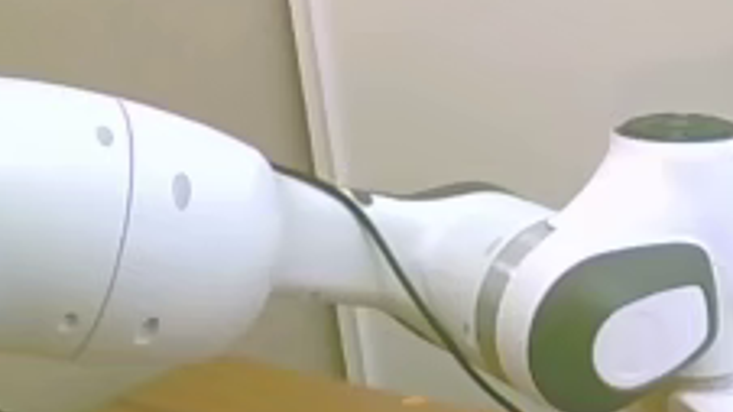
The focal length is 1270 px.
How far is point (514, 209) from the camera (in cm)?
67.9
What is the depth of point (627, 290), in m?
0.60
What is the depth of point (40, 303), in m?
0.47
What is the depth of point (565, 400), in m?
0.61
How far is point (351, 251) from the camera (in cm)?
66.2
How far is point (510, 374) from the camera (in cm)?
63.3
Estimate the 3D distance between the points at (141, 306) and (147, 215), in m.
0.04
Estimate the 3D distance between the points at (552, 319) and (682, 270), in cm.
7.0
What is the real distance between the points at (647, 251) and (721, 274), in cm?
5.5
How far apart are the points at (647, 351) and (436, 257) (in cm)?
12.9
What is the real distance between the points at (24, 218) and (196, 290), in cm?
7.1
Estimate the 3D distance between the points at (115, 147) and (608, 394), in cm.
26.9
